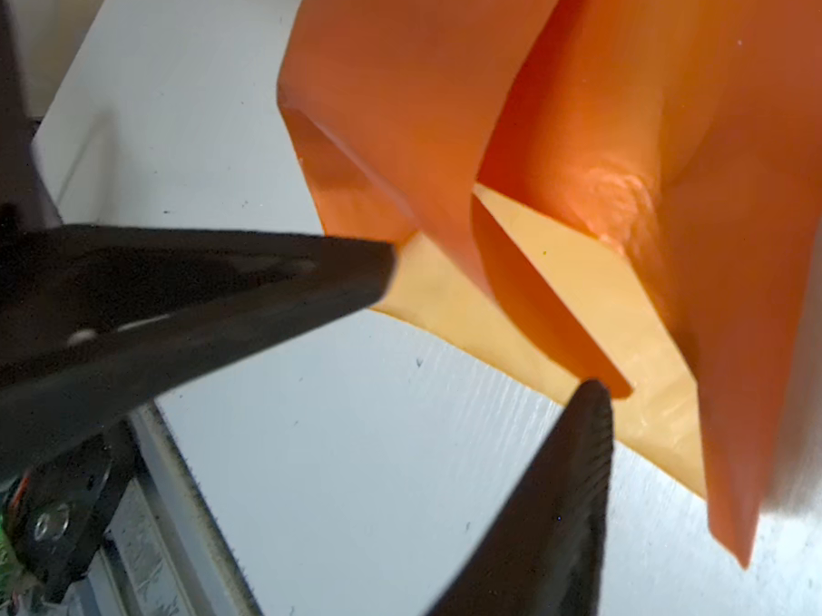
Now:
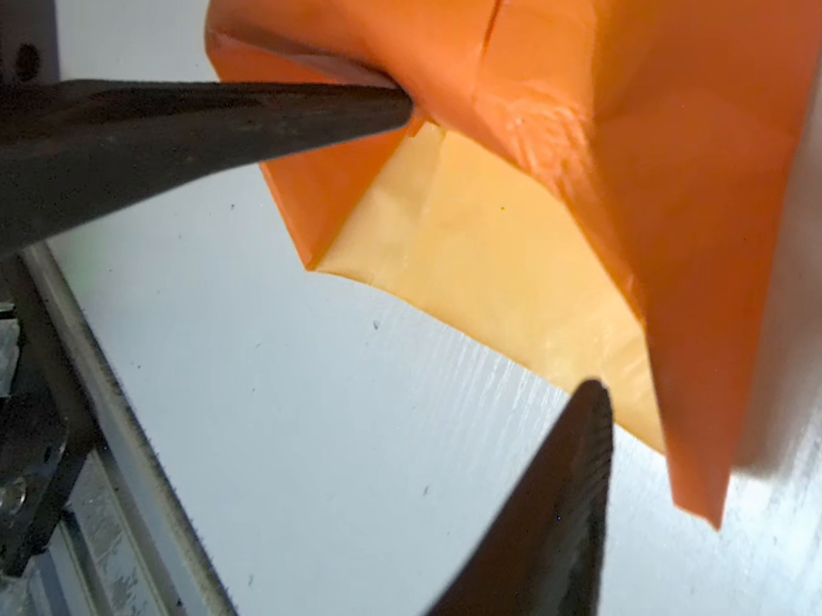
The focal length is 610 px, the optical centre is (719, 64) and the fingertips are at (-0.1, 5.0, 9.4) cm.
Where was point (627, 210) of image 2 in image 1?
[685, 267]
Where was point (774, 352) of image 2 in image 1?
[805, 388]
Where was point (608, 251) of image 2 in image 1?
[667, 307]
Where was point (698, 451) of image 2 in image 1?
[734, 489]
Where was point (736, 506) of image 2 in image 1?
[772, 548]
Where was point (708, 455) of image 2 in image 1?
[742, 492]
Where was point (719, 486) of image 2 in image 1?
[749, 519]
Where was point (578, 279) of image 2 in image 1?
[619, 324]
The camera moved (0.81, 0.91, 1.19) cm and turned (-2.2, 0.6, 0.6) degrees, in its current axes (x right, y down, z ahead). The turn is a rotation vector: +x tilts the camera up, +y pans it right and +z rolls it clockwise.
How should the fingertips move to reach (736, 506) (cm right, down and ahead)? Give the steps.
Same point in image 1: (772, 548)
Lens distortion: small
Without the rotation = (772, 548) rotated by (2.2, -0.6, -0.6) degrees = (769, 510)
Disparity in x = 769 - 736 = 33 px
Pixels from centre = 769 - 719 = 50 px
Depth = (focal length * move right - pixels from centre * move ahead) / disparity = (610 * 0.81 - 50 * 1.19) / 33 = (494.1 - 59.5) / 33 = 434.6 / 33 = 13.2 cm
Right of the camera ≈ 0.3 cm
Down from the camera ≈ 9.0 cm
From the fingertips = (right, down, depth) - fingertips = (0.3, 9.0, 13.2) - (-0.1, 5.0, 9.4) = (0.4, 4.0, 3.8) cm
Between the fingers? no
